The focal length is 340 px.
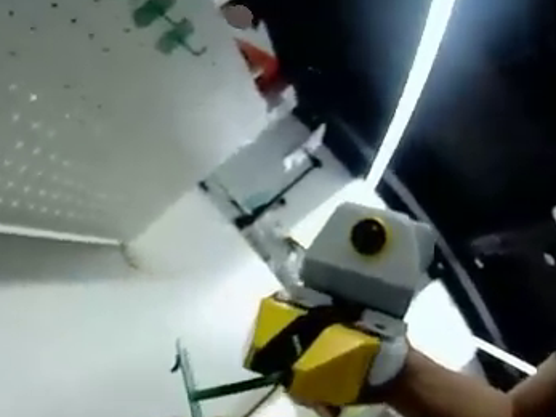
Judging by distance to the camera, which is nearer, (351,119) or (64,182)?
(64,182)

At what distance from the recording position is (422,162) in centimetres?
417.0

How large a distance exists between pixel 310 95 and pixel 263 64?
3.044 ft

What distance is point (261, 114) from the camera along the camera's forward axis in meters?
0.59

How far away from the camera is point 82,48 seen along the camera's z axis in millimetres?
246

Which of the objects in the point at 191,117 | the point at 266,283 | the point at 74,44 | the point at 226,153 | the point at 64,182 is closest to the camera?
the point at 74,44

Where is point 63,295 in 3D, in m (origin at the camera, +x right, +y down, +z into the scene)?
(-0.269, 0.106, 0.358)

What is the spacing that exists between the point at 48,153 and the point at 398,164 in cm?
484.2

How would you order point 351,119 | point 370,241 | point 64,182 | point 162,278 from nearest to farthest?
point 370,241, point 64,182, point 162,278, point 351,119

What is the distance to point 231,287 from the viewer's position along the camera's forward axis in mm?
1080

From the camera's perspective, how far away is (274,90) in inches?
191.53

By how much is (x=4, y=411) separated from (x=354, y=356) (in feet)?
0.92

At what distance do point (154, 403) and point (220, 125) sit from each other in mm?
419

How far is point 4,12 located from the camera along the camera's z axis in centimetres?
16.0

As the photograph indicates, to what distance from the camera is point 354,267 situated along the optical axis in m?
0.21

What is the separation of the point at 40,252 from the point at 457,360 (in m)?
5.87

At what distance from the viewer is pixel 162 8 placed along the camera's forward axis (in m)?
0.27

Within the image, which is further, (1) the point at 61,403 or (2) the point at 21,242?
(2) the point at 21,242

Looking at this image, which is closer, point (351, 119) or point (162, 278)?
point (162, 278)

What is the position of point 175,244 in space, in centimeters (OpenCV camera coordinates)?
(-27.9, 9.7, 89.7)

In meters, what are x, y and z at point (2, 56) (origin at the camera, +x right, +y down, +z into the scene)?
(-0.204, -0.134, 0.186)

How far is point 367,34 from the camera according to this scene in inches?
120.64

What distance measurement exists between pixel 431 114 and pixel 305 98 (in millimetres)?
2351
